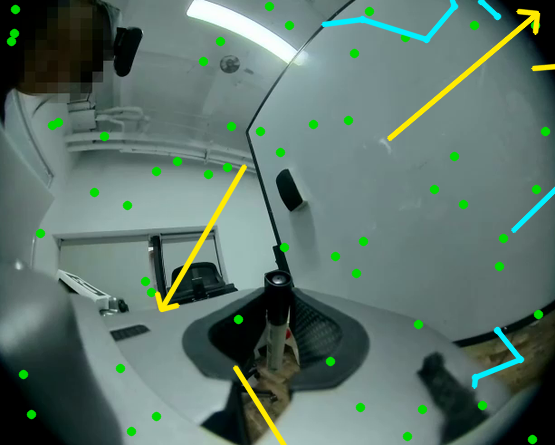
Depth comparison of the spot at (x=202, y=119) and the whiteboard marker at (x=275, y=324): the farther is the spot at (x=202, y=119).
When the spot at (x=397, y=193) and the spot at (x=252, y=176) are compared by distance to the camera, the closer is the spot at (x=397, y=193).
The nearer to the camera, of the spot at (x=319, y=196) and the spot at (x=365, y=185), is the spot at (x=365, y=185).
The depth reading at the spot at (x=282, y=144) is 15.6 in.
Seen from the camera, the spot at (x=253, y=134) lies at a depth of 21.6 in.
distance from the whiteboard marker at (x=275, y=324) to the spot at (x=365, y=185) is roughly 10.2 in
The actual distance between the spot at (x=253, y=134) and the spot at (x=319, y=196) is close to 18.0 in.
